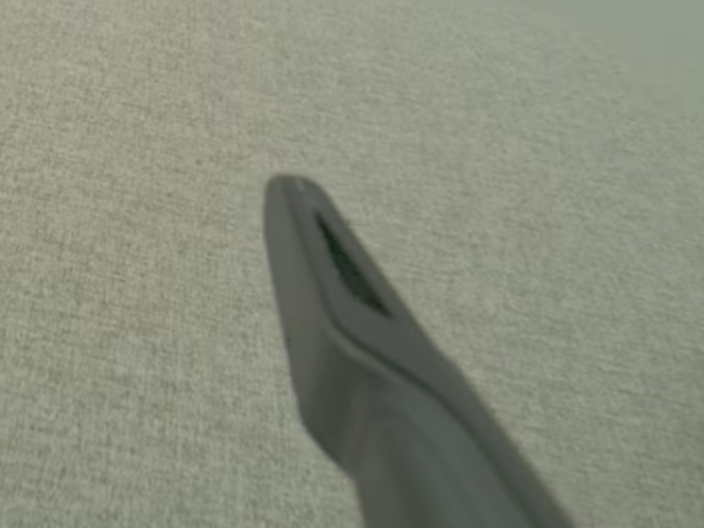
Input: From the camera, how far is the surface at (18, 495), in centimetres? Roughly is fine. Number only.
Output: 17
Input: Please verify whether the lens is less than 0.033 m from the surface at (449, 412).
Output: Nope.
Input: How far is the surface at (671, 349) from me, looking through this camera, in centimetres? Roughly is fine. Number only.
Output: 28
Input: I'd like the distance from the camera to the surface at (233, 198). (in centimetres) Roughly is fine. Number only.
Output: 26
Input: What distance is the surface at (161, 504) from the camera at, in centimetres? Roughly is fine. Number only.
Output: 19
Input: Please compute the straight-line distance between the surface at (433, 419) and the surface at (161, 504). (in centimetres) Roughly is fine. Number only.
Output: 12
